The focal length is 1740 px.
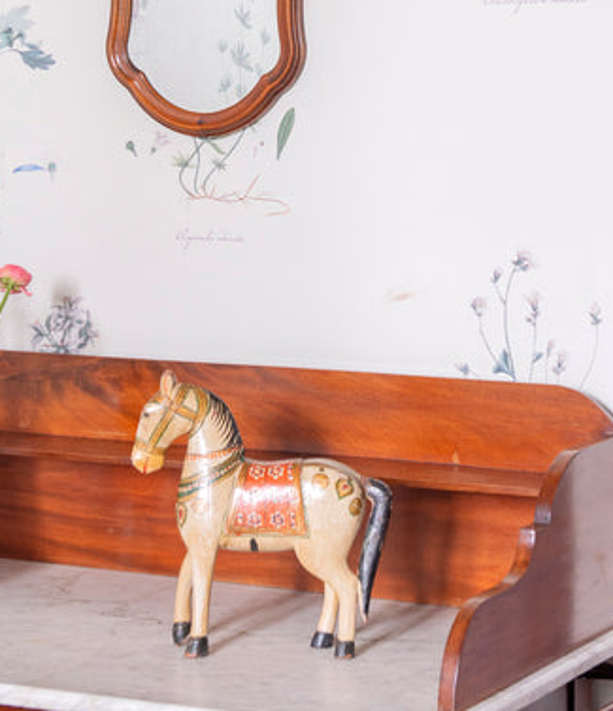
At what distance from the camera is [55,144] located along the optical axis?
2.27 m

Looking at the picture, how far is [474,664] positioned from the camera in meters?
1.64

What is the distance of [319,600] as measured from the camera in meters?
2.07

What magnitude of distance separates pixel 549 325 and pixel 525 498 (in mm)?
221

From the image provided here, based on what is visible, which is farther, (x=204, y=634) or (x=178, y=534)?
(x=178, y=534)

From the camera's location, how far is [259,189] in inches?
85.4

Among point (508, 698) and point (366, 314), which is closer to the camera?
point (508, 698)

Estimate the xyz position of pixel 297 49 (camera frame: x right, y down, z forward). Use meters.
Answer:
(-0.01, -0.37, 2.11)

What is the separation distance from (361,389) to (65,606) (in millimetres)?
433

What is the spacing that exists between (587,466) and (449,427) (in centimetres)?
22

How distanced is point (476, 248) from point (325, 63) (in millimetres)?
296

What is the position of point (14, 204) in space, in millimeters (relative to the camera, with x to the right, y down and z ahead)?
(-393, -202, 2307)

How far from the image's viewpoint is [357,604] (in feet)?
6.04

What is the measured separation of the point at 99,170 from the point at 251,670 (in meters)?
0.78

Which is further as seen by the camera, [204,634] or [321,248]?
[321,248]

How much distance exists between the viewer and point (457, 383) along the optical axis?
205 cm

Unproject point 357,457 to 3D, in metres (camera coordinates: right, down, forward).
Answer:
(0.06, 0.12, 2.10)

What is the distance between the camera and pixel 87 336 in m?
2.28

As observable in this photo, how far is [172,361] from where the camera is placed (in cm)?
221

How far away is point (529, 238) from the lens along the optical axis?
2040 mm

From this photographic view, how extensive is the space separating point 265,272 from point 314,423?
0.21 m
